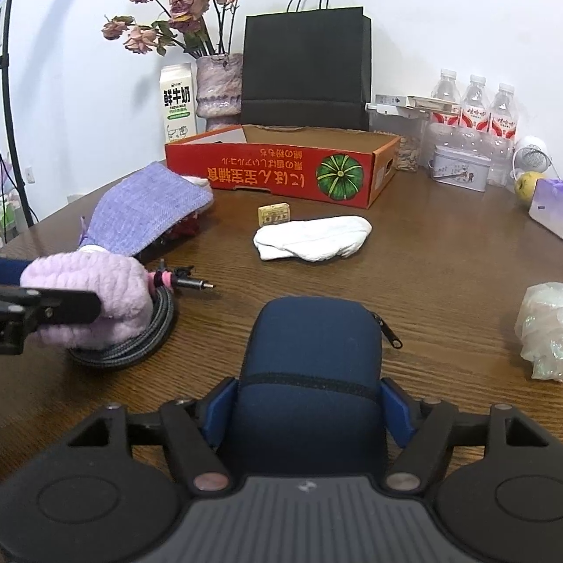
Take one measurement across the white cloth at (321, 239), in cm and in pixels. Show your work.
Physical size ~ 10.0 cm
Edges: (256, 246), (368, 234)
Apparent size = sqrt((368 - 256)**2 + (246 - 234)**2) = 113 px
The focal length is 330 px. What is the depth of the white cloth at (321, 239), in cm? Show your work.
Depth = focal length * physical size / apparent size = 330 * 10.0 / 113 = 29.2 cm
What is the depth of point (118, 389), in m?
0.164
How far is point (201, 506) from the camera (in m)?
0.047
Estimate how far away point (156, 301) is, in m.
0.210
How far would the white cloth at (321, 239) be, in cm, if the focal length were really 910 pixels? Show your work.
Depth = focal length * physical size / apparent size = 910 * 10.0 / 113 = 80.5 cm
